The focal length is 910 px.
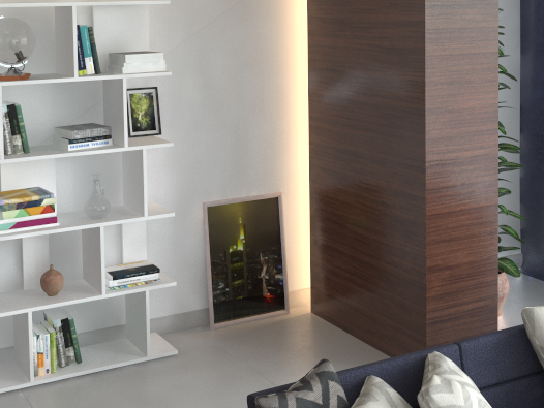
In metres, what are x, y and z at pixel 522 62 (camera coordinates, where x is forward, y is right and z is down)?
(5.89, 1.63, -0.92)

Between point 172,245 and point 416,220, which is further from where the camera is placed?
point 172,245

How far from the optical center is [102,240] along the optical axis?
4.52m

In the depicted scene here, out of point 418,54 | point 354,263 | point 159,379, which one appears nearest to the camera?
point 418,54

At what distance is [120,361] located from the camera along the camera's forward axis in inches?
186

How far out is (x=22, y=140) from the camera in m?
4.33

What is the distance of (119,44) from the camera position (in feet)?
15.3

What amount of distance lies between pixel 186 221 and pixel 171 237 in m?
0.12

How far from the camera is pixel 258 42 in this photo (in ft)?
16.7

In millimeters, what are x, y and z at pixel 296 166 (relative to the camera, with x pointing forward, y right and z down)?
(5361, 141, -218)

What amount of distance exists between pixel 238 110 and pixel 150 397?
5.29 ft

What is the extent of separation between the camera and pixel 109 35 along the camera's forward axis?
4.61m

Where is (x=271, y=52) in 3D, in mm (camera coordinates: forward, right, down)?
(5132, -3, -858)

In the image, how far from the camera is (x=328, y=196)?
5.12 metres

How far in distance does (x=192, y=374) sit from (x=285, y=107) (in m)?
1.57

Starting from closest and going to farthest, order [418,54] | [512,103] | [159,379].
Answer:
[418,54], [159,379], [512,103]

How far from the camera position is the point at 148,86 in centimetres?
481

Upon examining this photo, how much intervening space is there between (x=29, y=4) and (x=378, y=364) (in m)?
2.26

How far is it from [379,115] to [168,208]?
4.15ft

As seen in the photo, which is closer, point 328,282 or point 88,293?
point 88,293

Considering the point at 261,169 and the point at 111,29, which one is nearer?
the point at 111,29

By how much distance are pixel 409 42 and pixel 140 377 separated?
207 centimetres

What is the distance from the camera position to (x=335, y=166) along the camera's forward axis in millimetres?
5015
